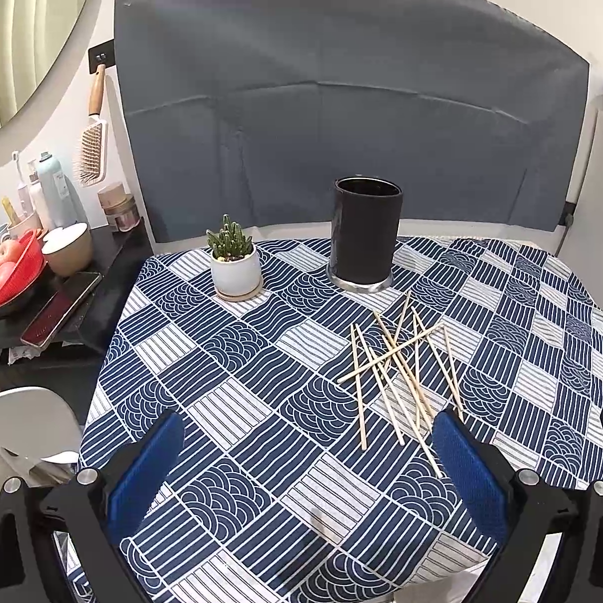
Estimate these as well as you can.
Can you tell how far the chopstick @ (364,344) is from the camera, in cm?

40.8 centimeters.

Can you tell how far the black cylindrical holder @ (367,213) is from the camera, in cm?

40.7 centimeters.

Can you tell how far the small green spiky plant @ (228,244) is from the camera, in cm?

42.7 centimeters.

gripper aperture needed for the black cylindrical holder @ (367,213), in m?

Close to 0.099 meters.

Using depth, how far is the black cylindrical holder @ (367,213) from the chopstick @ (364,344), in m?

Straight line: 0.183 meters.

